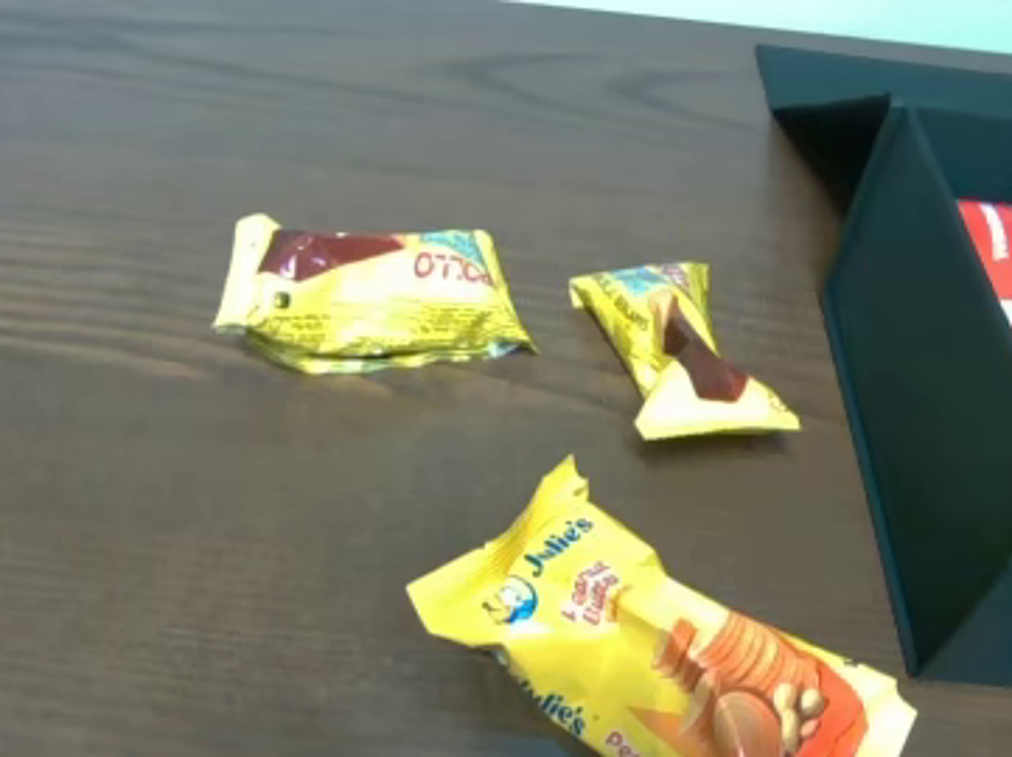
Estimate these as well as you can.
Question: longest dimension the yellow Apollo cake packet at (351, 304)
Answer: 3.8 in.

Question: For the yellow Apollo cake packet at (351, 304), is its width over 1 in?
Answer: Yes.

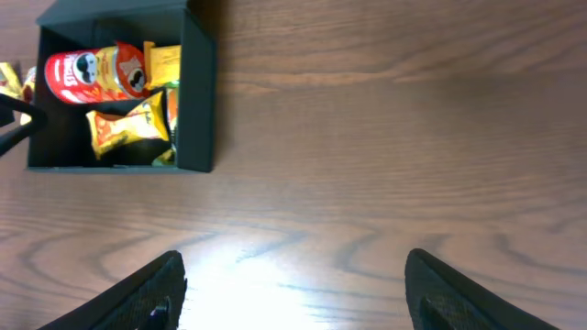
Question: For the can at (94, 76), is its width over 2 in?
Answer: Yes.

